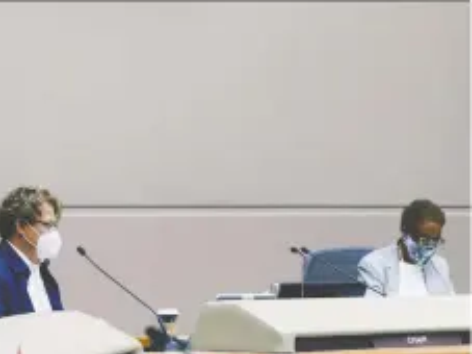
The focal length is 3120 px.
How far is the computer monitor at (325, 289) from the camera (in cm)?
862.6
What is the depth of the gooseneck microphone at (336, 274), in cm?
1105.4
